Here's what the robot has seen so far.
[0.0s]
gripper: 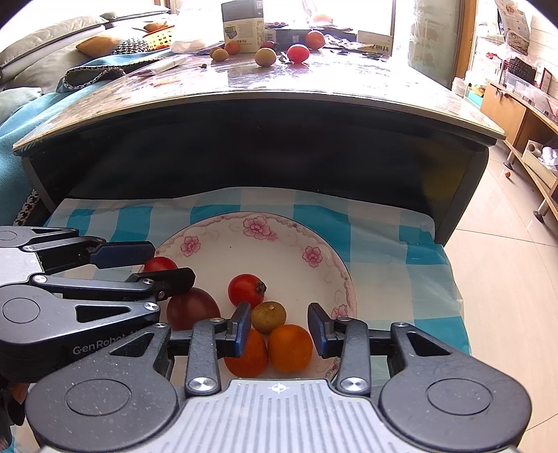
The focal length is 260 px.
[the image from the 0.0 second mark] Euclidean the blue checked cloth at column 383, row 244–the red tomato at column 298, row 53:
26.0 centimetres.
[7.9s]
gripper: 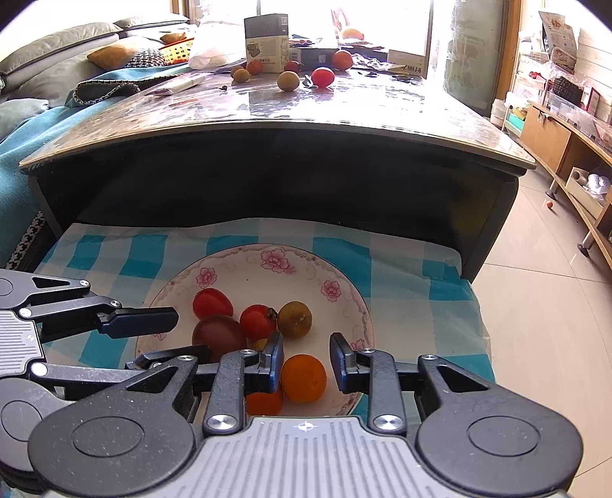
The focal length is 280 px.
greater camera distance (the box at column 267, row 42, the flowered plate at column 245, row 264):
The box.
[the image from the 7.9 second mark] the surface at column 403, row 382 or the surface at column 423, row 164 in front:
The surface at column 403, row 382.
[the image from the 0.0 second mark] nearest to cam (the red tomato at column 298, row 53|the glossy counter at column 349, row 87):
The glossy counter.
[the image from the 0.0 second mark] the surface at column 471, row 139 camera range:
16.4 centimetres.
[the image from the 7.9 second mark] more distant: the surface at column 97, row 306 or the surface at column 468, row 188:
The surface at column 468, row 188.
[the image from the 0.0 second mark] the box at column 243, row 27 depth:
37.1 centimetres.
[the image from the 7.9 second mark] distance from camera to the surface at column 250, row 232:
28.0 centimetres.
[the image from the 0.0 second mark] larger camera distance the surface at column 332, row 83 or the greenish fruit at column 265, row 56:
The greenish fruit at column 265, row 56.
